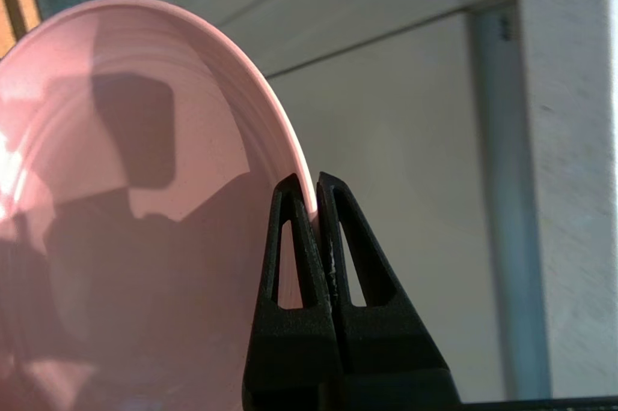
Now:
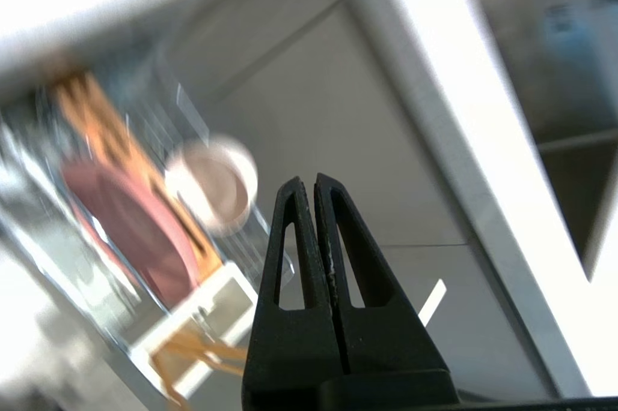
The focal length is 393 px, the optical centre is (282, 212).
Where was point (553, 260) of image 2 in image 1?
out of view
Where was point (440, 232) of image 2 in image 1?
[464, 374]
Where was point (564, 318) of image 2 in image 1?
out of view
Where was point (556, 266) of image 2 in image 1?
out of view
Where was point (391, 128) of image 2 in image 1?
[461, 196]
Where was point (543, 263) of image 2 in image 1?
out of view
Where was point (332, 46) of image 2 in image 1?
[424, 45]
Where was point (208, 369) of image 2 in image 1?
out of view
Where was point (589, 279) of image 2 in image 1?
out of view
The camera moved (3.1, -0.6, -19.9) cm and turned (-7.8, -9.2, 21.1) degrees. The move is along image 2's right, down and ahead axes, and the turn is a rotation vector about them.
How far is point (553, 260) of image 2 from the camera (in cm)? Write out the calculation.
Same point in image 1: out of view, so can't triangulate
Depth by eye: about 47.7 cm
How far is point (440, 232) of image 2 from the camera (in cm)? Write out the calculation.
Same point in image 1: (464, 374)
Lens distortion: small
Without the rotation = (464, 374) rotated by (7.8, 9.2, -21.1) degrees = (579, 237)
Shift in x = 579 - 440 = 139 px
Pixels from centre = 579 - 282 = 297 px
Depth = (focal length * move right - pixels from centre * move ahead) / shift = (393 * 3.1 - 297 * (-19.9)) / 139 = (1218.3 - (-5910.3)) / 139 = 7128.6 / 139 = 51.3 cm
